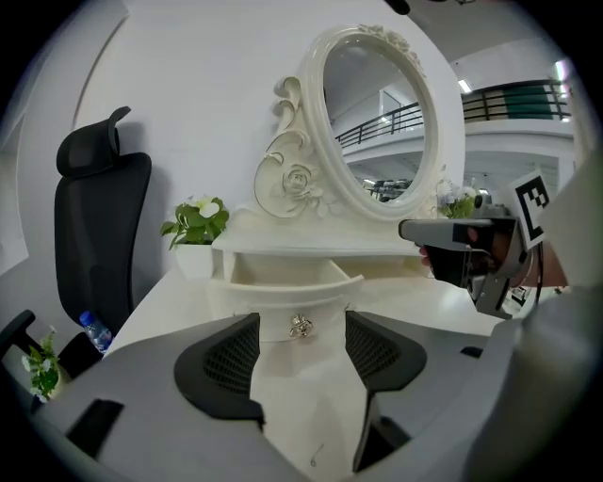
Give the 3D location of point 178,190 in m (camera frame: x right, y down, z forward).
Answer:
(-0.324, -0.134, 0.296)

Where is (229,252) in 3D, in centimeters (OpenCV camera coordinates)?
(-10.0, 1.7, 18.6)

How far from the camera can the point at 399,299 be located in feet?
0.827

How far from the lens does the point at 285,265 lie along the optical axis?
0.683 ft

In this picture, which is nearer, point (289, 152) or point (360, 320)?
point (360, 320)

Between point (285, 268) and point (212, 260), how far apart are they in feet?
0.412

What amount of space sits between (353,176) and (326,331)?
12.40 inches

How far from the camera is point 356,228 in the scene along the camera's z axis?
36.2 cm

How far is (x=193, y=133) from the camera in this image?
258mm

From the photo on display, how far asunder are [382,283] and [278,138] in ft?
1.289

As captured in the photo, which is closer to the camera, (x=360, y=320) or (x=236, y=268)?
(x=360, y=320)

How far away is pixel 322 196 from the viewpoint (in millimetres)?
310

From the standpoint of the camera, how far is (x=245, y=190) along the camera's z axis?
1.091 feet

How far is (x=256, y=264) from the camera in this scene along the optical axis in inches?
7.90

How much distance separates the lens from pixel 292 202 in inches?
11.46

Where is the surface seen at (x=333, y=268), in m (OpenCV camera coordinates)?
(0.046, 0.040, 0.200)

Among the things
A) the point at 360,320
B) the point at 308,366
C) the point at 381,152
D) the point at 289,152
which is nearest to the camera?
the point at 360,320

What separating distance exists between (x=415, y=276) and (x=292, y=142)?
499 mm

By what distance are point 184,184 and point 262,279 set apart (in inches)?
13.14

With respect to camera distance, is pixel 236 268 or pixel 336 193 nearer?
pixel 236 268

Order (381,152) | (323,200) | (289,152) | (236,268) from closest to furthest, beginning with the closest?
(236,268) → (289,152) → (323,200) → (381,152)

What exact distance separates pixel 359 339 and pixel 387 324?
2.0 centimetres

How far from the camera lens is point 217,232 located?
0.198 m
